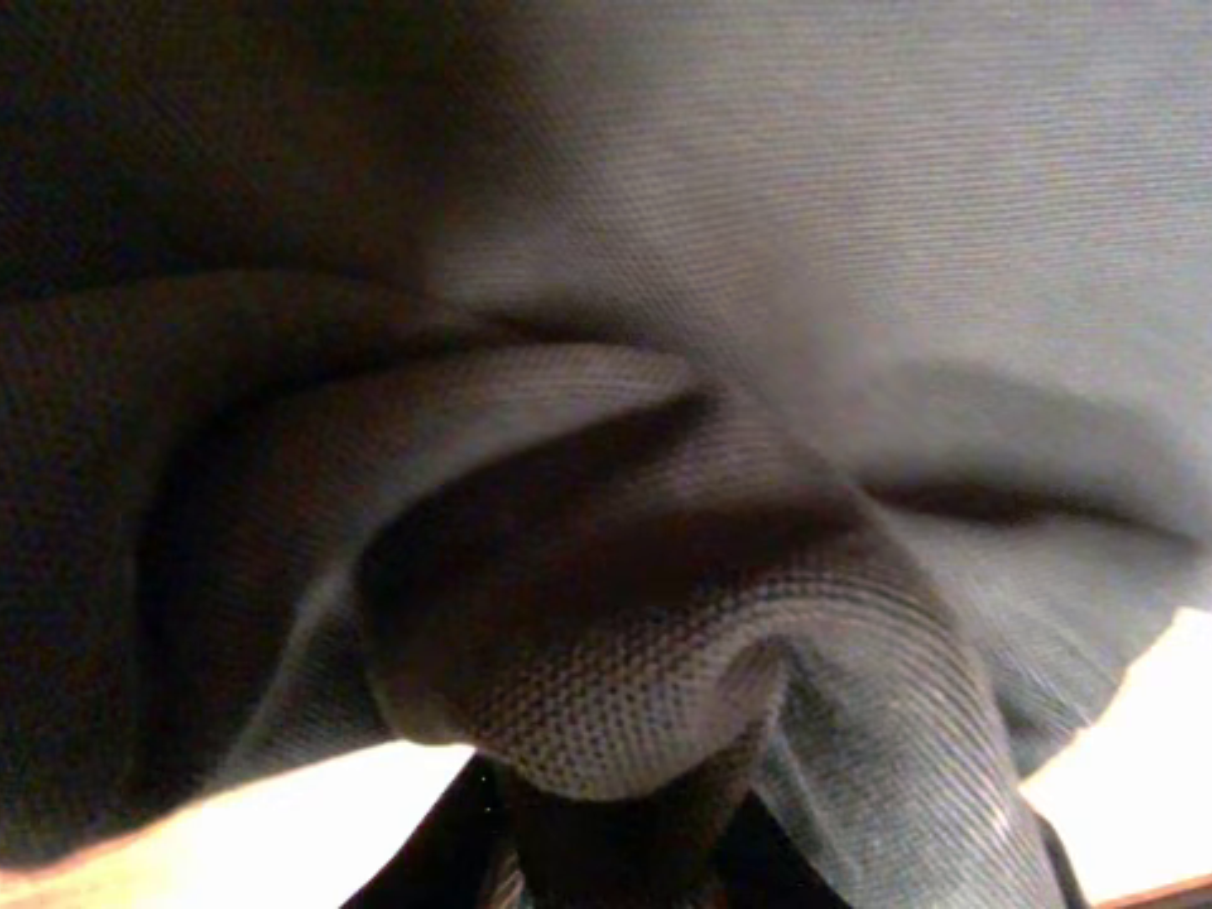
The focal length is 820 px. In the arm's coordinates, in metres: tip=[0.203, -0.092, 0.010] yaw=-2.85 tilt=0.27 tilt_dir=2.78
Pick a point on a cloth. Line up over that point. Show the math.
Cloth: at (632, 629)
Spot straight below the gripper: (567, 604)
Error right in the image ~ -0.001 m
Error up in the image ~ 0.035 m (measured parallel to the ground, though from here the point appears below the landing spot)
Image right, in the arm's axes = (cos(yaw), sin(yaw)) = (cos(-2.85), sin(-2.85)) = (-0.958, -0.287)
Image up, in the arm's axes = (-sin(yaw), cos(yaw)) = (0.287, -0.958)
Move = error right * image right + error up * image up = -0.001 * (-0.958, -0.287) + 0.035 * (0.287, -0.958) = (0.011, -0.033) m
Goal = tip + move = (0.203, -0.092) + (0.011, -0.033) = (0.214, -0.125) m
Length of the move = sqrt(0.011**2 + (-0.033)**2) = 0.035 m
Lined up before the move (within 0.02 m)? 0.035 >= 0.02, so no
